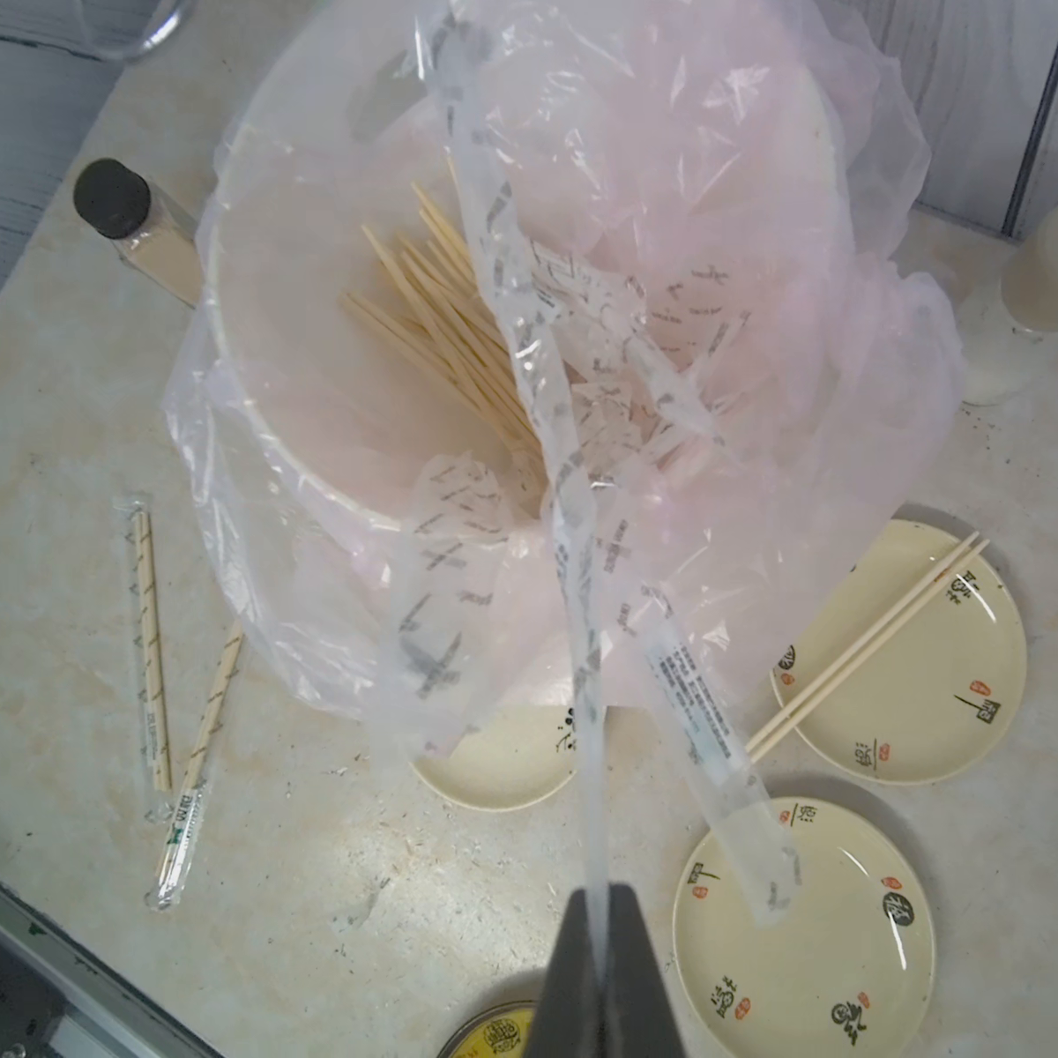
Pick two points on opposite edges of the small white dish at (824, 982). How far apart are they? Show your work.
Real size: about 15.2 cm
Edges: (673, 931), (932, 924)
Apparent size = sqrt((932 - 673)^2 + (931 - 924)^2) = 259 px
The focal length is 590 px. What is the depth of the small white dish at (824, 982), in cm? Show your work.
Distance from the camera = focal length * real size / apparent size = 590 * 15.2 / 259 = 34.6 cm
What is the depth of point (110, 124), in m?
0.516
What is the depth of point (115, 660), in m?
0.446
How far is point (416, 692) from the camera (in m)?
0.213
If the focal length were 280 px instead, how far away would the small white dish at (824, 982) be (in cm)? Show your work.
Distance from the camera = focal length * real size / apparent size = 280 * 15.2 / 259 = 16.4 cm
